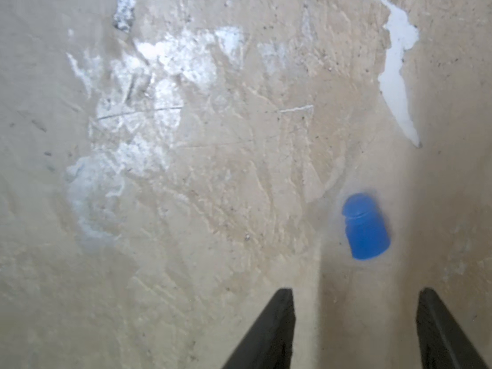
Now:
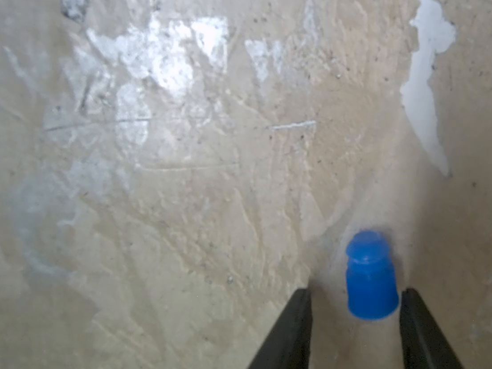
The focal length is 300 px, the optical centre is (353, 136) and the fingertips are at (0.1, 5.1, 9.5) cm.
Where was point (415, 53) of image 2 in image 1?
[388, 50]
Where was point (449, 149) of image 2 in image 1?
[419, 124]
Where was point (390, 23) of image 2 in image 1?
[368, 27]
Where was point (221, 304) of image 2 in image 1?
[240, 258]
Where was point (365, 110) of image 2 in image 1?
[351, 95]
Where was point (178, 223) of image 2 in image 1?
[205, 191]
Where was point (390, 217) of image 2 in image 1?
[374, 181]
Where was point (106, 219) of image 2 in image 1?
[146, 190]
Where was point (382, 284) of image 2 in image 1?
[370, 230]
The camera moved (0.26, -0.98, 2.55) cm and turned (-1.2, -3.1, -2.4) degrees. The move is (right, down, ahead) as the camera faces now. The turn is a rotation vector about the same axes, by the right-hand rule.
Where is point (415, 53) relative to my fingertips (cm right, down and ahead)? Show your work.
Match in image 1: (388, 50)
Lens distortion: small, but non-square pixels can throw off triangulation
Depth: about 9.1 cm
Right of the camera: about 1.9 cm
Down from the camera: about -2.3 cm
From the fingertips = (right, down, depth) - fingertips = (1.9, -2.3, 9.1) - (0.1, 5.1, 9.5) = (1.8, -7.4, -0.4) cm
Between the fingers? no
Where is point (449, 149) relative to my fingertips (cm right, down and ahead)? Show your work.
Match in image 1: (419, 124)
Lens distortion: small
With the camera's turn undone = (419, 124) rotated by (1.2, 3.1, 2.4) degrees = (437, 121)
Parallax in y = 121 - 149 = -28 px
Pixels from centre = 121 - 136 = -15 px
Depth = (focal length * move down - pixels from centre * move ahead) / parallax = (300 * (-0.98) - (-15) * 2.55) / (-28) = (-294 - (-38.25)) / (-28) = -255.75 / (-28) = 9.1 cm
Right of the camera = (x - centre x) * depth / focal length = (449 - 353) * 9.1 / 300 = 2.9 cm
Down from the camera = (y - centre y) * depth / focal length = (149 - 136) * 9.1 / 300 = 0.4 cm
From the fingertips = (right, down, depth) - fingertips = (2.9, 0.4, 9.1) - (0.1, 5.1, 9.5) = (2.8, -4.7, -0.4) cm
Between the fingers? no
